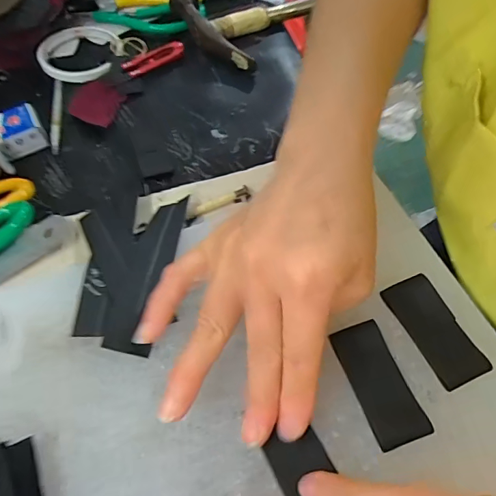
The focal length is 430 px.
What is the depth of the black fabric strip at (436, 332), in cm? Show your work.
Opposite edges: (401, 281), (470, 380)
Actual span ≈ 6.4 cm
Span in the image = √((470 − 401)² + (380 − 281)²) = 121 px
Depth = focal length × actual span / span in the image = 430 × 6.4 / 121 = 22.7 cm
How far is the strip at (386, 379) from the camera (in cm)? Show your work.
Opposite edges: (353, 325), (409, 442)
Actual span ≈ 6.6 cm
Span in the image = √((409 − 353)² + (442 − 325)²) = 130 px
Depth = focal length × actual span / span in the image = 430 × 6.6 / 130 = 21.8 cm
